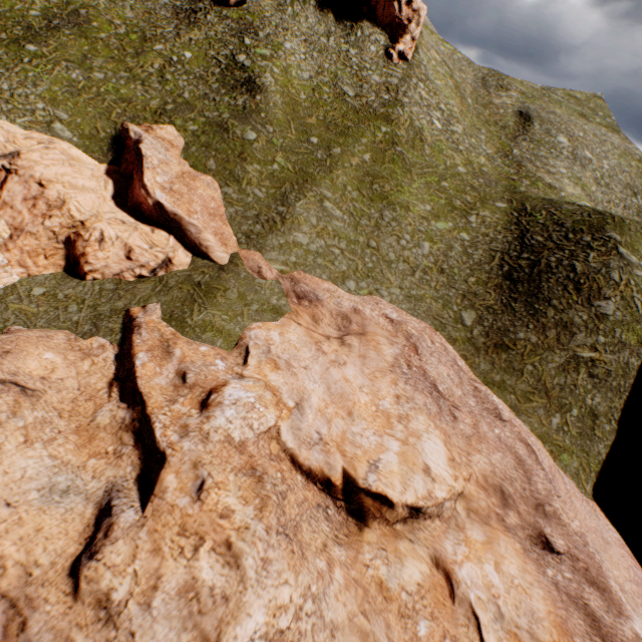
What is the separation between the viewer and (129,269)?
22.8 meters

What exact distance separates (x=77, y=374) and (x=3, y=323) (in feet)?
24.2

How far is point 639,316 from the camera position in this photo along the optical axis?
2611 centimetres

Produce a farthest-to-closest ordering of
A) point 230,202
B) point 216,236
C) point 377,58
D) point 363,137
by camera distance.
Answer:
point 377,58 > point 363,137 > point 230,202 > point 216,236

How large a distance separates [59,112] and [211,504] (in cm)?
3665

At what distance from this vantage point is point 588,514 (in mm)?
21266

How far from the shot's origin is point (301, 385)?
1914 cm

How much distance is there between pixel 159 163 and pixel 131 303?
1276cm

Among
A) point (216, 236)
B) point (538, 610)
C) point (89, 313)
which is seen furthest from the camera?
point (216, 236)

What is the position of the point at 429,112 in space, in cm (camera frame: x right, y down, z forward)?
(1390, -2659, 4100)

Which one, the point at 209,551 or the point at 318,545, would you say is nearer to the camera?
the point at 209,551

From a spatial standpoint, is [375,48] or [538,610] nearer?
[538,610]

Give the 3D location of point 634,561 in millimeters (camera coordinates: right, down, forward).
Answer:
(19684, 15086, 20156)

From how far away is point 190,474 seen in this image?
13.6 meters

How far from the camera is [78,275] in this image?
22.6 m

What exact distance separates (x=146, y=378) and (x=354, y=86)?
1612 inches

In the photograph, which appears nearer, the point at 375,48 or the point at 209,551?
the point at 209,551

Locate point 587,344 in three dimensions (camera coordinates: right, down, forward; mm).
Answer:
(21040, 1862, 25359)

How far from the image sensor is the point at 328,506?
1562 centimetres

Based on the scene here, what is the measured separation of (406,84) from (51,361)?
47.4 metres

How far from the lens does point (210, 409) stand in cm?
1600

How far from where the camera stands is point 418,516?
16719 mm

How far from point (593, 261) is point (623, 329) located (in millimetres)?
6014
